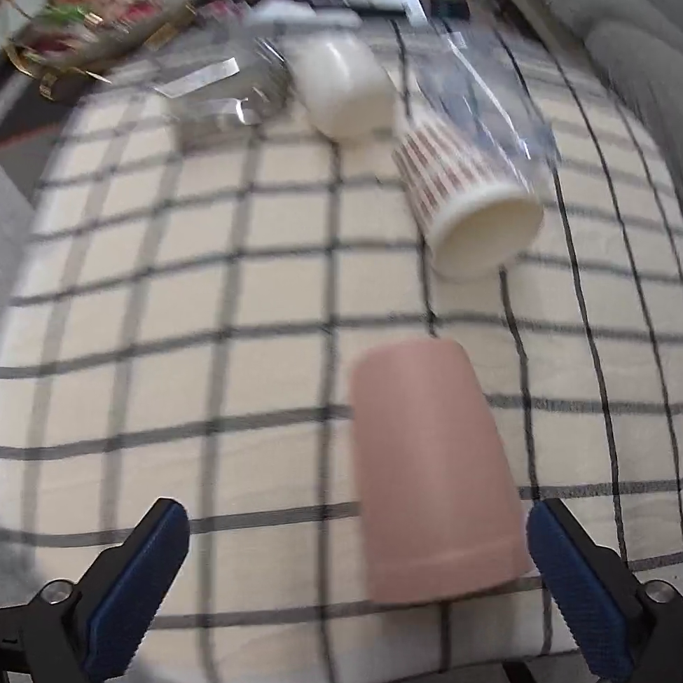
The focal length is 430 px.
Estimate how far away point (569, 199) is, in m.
0.29
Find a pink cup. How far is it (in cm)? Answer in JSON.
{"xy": [442, 513], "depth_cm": 15.6}
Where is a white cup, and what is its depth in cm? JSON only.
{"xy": [345, 92], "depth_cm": 24.1}
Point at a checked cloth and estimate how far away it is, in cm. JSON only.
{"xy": [189, 316], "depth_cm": 24.0}
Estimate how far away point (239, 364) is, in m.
0.23
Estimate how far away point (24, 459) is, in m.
0.21
